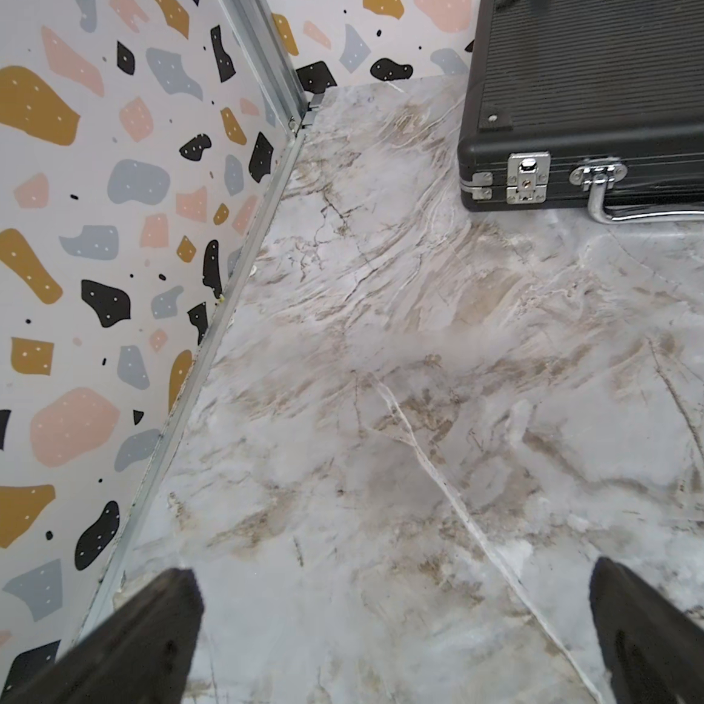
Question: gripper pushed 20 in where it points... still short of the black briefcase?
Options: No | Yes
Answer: No

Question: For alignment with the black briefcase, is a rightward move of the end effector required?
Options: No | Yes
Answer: Yes

